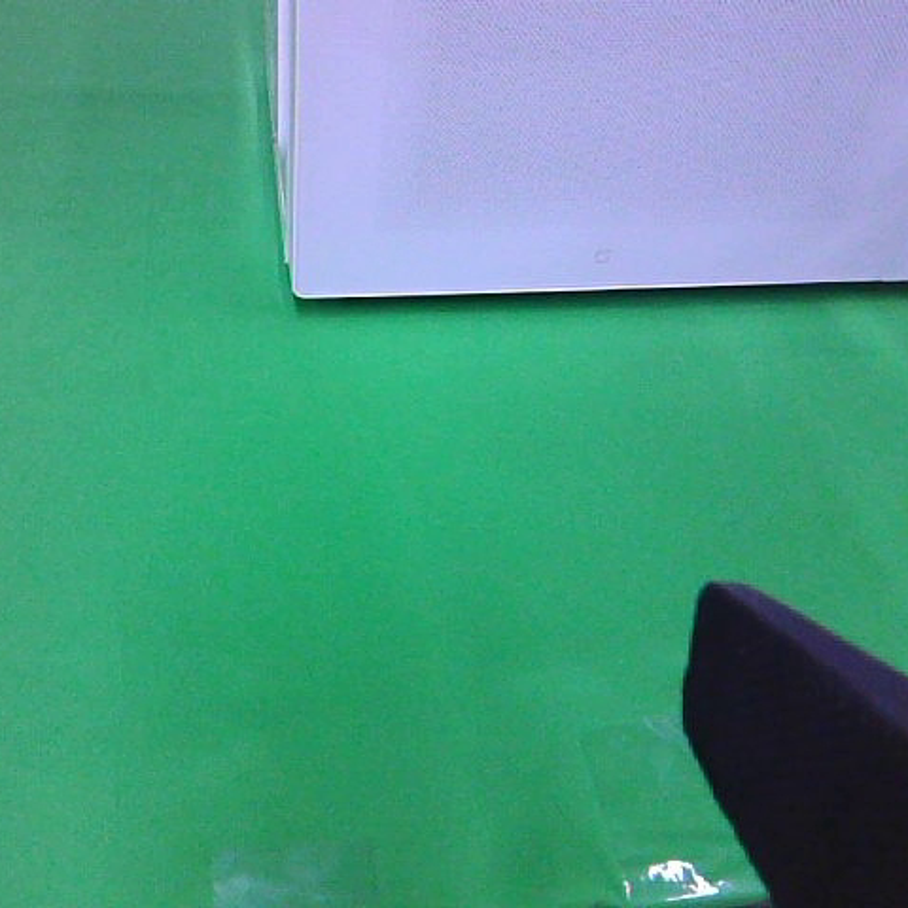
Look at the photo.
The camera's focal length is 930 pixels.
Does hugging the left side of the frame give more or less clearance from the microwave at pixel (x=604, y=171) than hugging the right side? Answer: more
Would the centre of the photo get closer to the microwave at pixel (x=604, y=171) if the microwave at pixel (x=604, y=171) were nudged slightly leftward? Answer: yes
